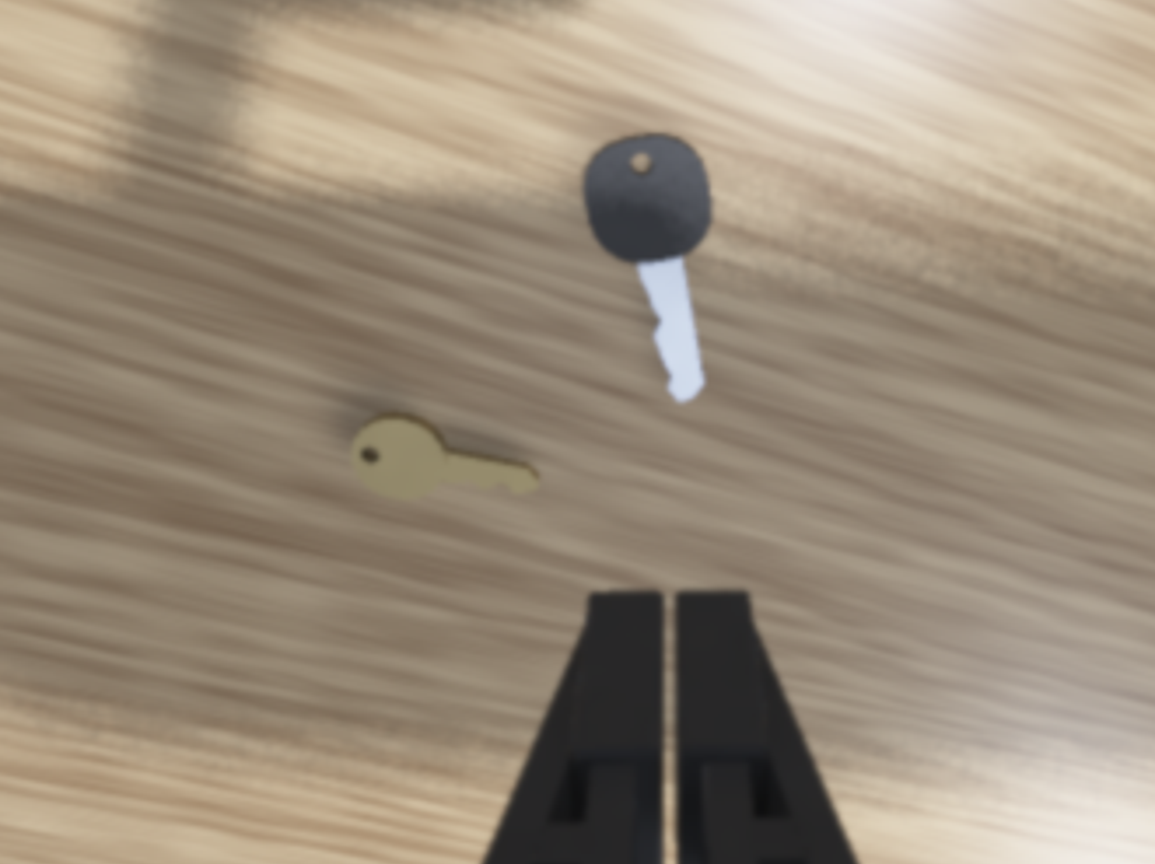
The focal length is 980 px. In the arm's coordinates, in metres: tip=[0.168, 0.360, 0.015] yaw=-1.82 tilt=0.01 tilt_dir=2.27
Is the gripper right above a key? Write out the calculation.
Key: at (656, 232)
Going straight down, the gripper lands at: (671, 265)
Gap right in the picture ≈ -0.003 m
Gap up in the picture ≈ 0.007 m
Picture right, in the arm's axes = (cos(yaw), sin(yaw)) = (cos(-1.82), sin(-1.82)) = (-0.247, -0.969)
Picture up, in the arm's axes = (-sin(yaw), cos(yaw)) = (0.969, -0.247)
Move = gap right × picture right + gap up × picture up = -0.003 × (-0.247, -0.969) + 0.007 × (0.969, -0.247) = (0.008, 0.001) m
Target = tip + move = (0.168, 0.360) + (0.008, 0.001) = (0.176, 0.361) m
Length of the move = √(0.008² + 0.001²) = 0.008 m
Lined up (within 0.02 m)? 0.008 < 0.02, so yes
